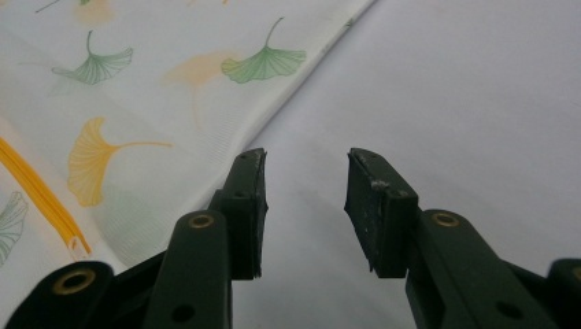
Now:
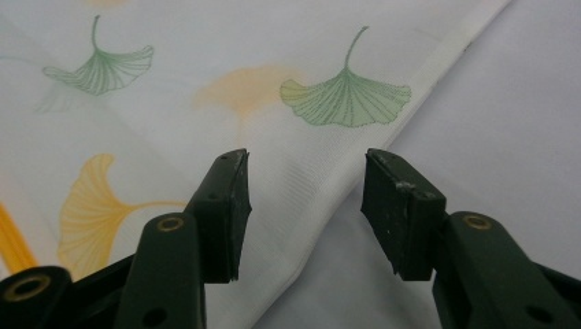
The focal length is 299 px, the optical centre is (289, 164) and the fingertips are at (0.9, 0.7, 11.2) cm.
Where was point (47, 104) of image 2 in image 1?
[55, 91]
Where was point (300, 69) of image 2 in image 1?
[235, 50]
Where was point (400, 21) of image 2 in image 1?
[305, 10]
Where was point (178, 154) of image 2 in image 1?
[151, 116]
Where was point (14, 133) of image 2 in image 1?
[32, 114]
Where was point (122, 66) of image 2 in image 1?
[110, 63]
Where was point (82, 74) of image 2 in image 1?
[81, 71]
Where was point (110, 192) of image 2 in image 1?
[102, 140]
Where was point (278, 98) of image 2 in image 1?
[220, 71]
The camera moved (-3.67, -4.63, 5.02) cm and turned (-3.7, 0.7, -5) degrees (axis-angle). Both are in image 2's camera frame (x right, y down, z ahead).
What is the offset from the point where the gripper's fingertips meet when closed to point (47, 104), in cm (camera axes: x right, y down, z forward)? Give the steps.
Same point in image 1: (55, 91)
Lens distortion: small
Corrected for the turn = (55, 91) rotated by (3.7, -0.7, 5) degrees = (53, 48)
Shift in y = 48 - 104 = -56 px
Pixels from centre = 48 - 164 = -116 px
Depth = (focal length * move down - pixels from centre * move ahead) / shift = (299 * (-4.63) - (-116) * 5.02) / (-56) = (-1384.37 - (-582.32)) / (-56) = -802.05 / (-56) = 14.3 cm
Right of the camera: about -11.8 cm
Down from the camera: about -2.9 cm
Offset = (right, down, depth) - fingertips = (-11.8, -2.9, 14.3) - (0.9, 0.7, 11.2) = (-12.7, -3.6, 3.1) cm
Between the fingers? no
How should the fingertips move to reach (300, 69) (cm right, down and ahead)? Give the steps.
Same point in image 1: (235, 50)
Lens distortion: small
Corrected for the turn = (235, 50) rotated by (3.7, -0.7, 5) degrees = (241, 22)
Shift in x = 241 - 300 = -59 px
Pixels from centre = 241 - 289 = -48 px
Depth = (focal length * move right - pixels from centre * move ahead) / shift = (299 * (-3.67) - (-48) * 5.02) / (-59) = (-1097.33 - (-240.96)) / (-59) = -856.37 / (-59) = 14.5 cm
Right of the camera = (x - centre x) * depth / focal length = (300 - 289) * 14.5 / 299 = 0.5 cm
Down from the camera = (y - centre y) * depth / focal length = (69 - 164) * 14.5 / 299 = -4.6 cm
Offset = (right, down, depth) - fingertips = (0.5, -4.6, 14.5) - (0.9, 0.7, 11.2) = (-0.4, -5.3, 3.3) cm
Between the fingers? no
